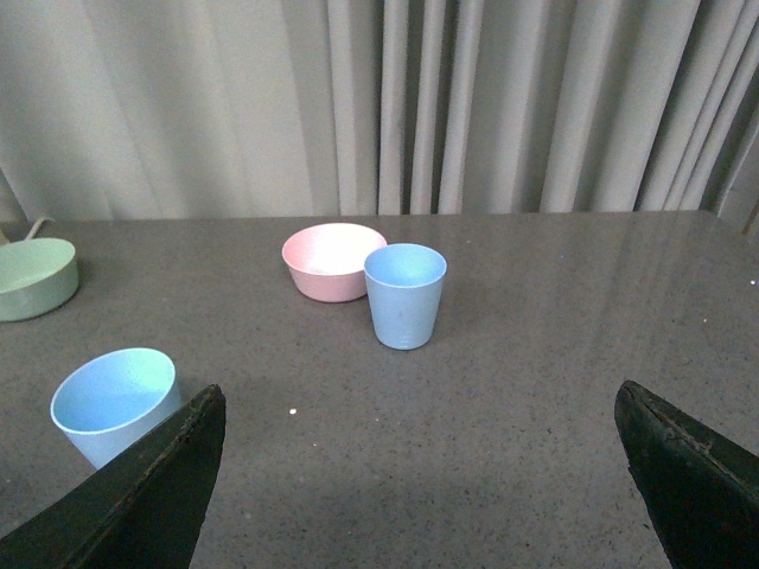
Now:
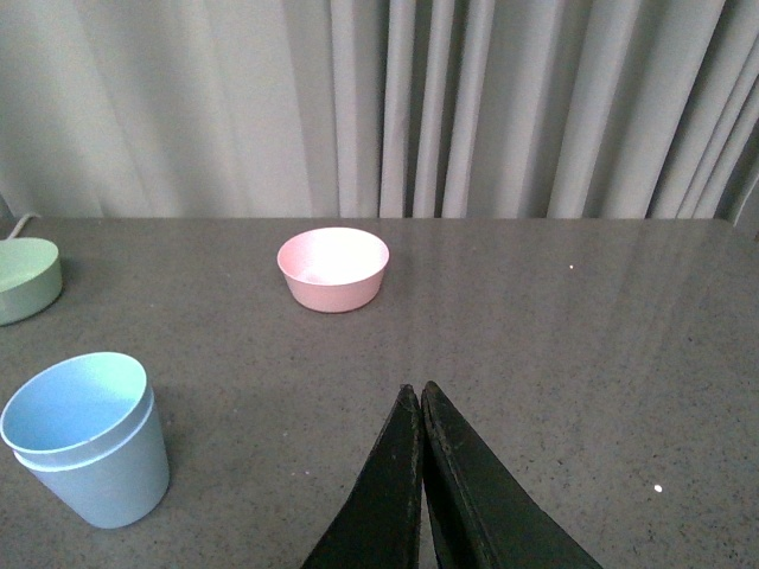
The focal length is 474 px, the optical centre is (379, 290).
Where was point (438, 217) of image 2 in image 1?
[434, 213]
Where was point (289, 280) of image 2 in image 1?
[294, 272]
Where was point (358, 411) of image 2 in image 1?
[361, 390]
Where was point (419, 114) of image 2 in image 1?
[414, 114]
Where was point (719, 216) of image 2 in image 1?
[704, 206]
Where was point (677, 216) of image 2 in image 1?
[664, 207]
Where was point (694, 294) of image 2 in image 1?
[678, 279]
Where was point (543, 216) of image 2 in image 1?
[535, 210]
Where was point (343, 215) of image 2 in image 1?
[343, 212]
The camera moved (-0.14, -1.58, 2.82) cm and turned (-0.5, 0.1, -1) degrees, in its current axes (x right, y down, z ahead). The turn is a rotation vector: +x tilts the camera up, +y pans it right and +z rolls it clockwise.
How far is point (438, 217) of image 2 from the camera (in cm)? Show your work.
Match in image 1: (434, 213)
Lens distortion: small
Corrected for the turn = (434, 213) rotated by (0.5, -0.1, 1) degrees = (435, 210)
Shift in y = 210 - 217 = -7 px, too small to triangulate
Depth by eye ~ 68.2 cm
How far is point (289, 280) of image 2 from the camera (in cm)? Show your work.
Match in image 1: (294, 272)
Lens distortion: small
Corrected for the turn = (294, 272) rotated by (0.5, -0.1, 1) degrees = (293, 266)
Shift in y = 266 - 280 = -14 px
Pixels from centre = 266 - 290 = -24 px
Depth = (focal length * move down - pixels from centre * move ahead) / shift = (474 * (-1.58) - (-24) * 2.82) / (-14) = (-748.92 - (-67.68)) / (-14) = -681.24 / (-14) = 48.7 cm
